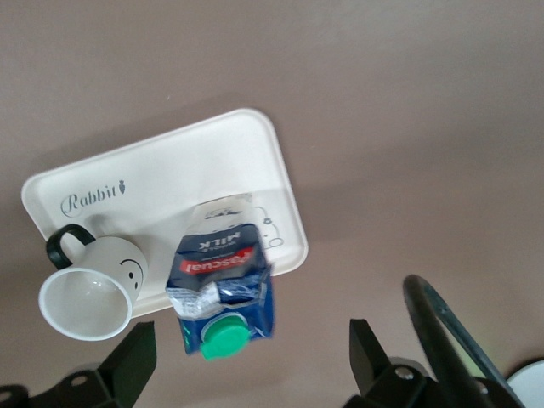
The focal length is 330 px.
tool tip to the tray at <137, 191>, distance please
[centimetres] Leave out the unit. -> 28.9
Which side would I find the cup at <87, 299> on relative to my fingers, left or right? -> left
From the fingertips, how far forward (along the gripper axis) is the cup at <87, 299>? [centimetres] Leave out the unit. -> 23.2
